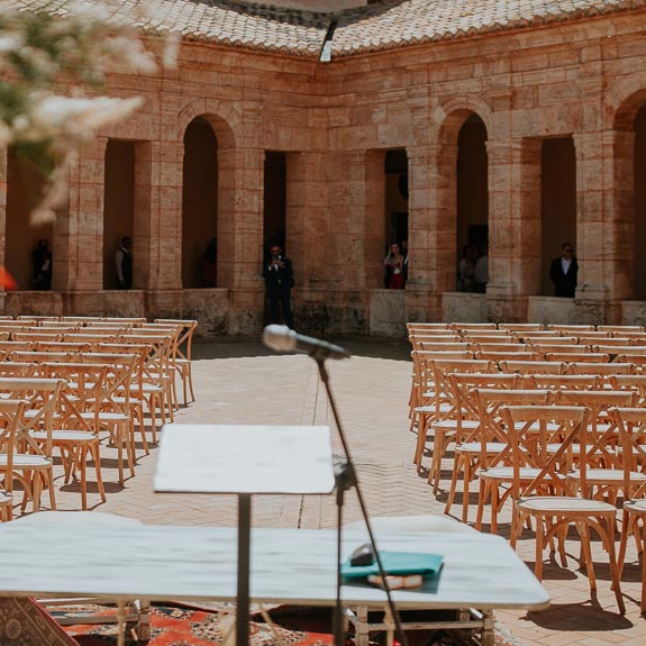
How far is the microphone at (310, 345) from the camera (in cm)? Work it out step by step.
Edge pixels: (262, 340), (349, 352)
Actual size parallel to the image plane ≈ 28.8 cm
Apparent size = √((349 − 262)² + (352 − 340)²) = 88 px
Focal length ≈ 1080 px
Distance = focal length × actual size ÷ apparent size = 1080 × 28.8 ÷ 88 = 353.5 cm
